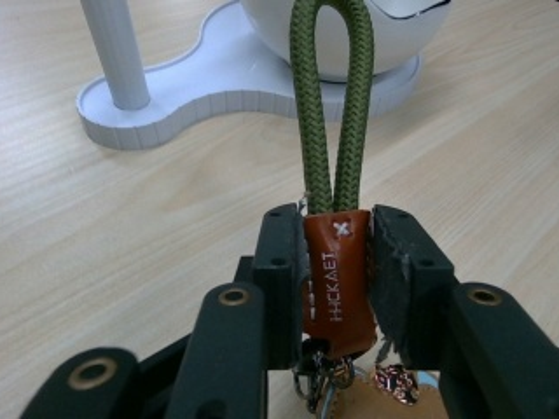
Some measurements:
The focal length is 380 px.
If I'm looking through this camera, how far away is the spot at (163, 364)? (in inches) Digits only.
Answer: 2.6
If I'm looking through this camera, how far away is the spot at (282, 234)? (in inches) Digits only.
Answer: 3.3
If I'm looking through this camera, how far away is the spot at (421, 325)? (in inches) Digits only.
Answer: 2.8
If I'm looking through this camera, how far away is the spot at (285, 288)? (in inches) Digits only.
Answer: 2.9
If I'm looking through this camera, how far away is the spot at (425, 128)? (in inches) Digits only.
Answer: 10.2
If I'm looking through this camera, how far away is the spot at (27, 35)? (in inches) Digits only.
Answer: 11.2
